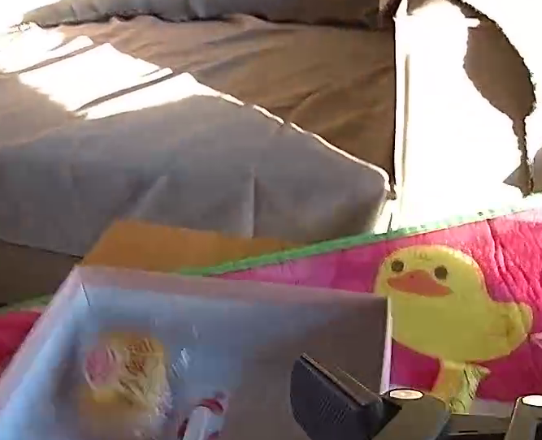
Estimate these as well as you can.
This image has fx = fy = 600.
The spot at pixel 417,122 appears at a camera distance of 68 cm.
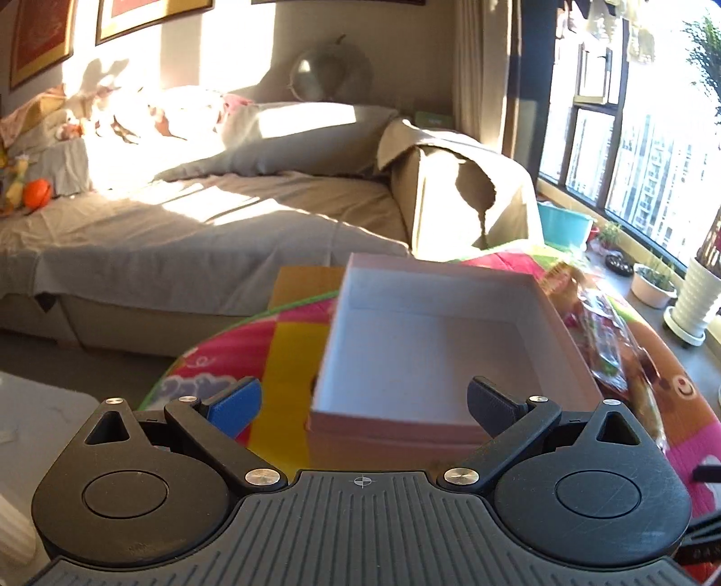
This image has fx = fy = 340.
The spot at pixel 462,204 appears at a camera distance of 67 cm.
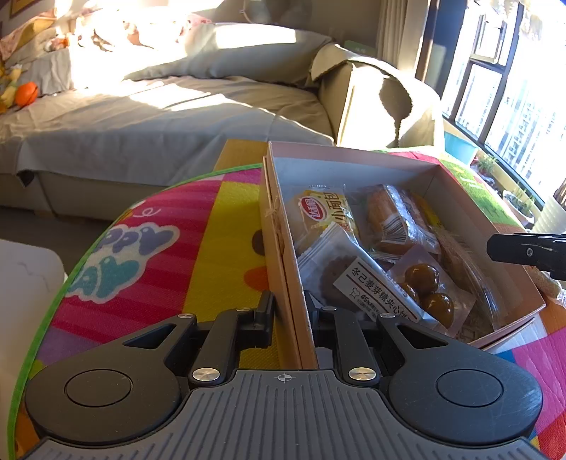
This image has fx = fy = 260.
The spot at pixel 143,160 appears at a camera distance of 65 cm.
